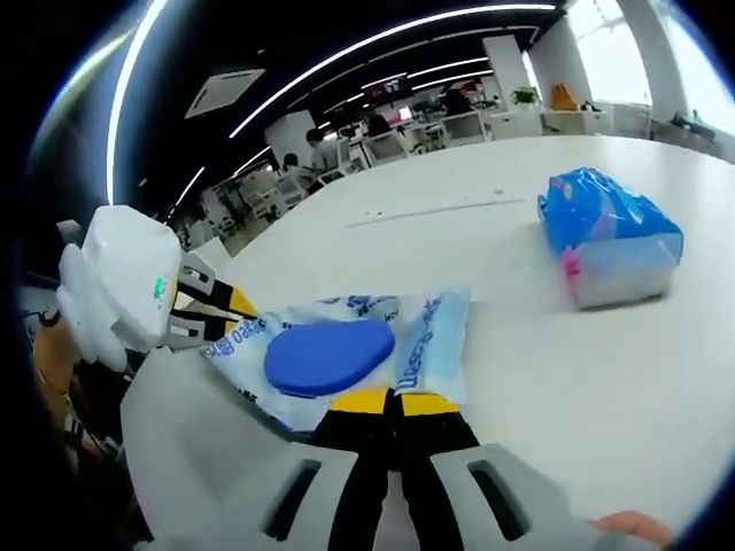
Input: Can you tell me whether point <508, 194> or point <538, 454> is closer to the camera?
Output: point <538, 454>
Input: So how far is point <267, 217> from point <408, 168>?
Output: 375.7 cm
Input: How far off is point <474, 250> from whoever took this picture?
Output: 23.5 cm
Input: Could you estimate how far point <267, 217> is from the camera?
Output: 368.4 cm
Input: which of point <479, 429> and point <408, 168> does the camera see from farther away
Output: point <408, 168>
